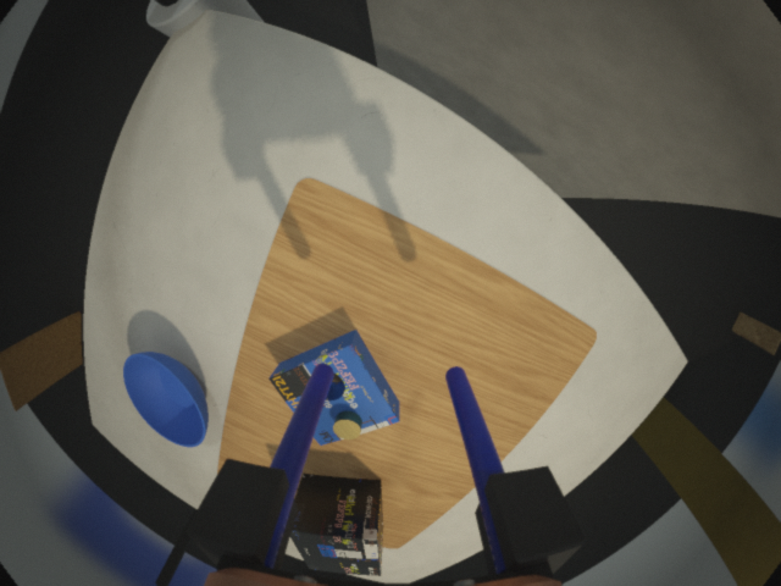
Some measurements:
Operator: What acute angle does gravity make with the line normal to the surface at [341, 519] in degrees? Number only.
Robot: 90
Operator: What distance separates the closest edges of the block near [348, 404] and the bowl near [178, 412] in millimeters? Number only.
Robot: 85
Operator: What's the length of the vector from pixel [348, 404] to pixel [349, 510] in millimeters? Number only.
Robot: 135
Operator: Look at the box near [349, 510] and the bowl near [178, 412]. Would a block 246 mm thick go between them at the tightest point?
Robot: nope
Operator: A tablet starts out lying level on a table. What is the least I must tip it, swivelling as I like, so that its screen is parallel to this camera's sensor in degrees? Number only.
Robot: 17
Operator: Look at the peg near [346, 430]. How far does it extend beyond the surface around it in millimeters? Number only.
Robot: 12
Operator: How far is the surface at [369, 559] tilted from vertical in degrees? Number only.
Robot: 90
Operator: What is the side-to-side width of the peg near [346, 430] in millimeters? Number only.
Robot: 23
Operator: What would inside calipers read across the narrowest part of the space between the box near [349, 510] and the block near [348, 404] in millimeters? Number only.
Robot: 81
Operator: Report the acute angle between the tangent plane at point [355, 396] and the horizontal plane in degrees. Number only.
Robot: 0
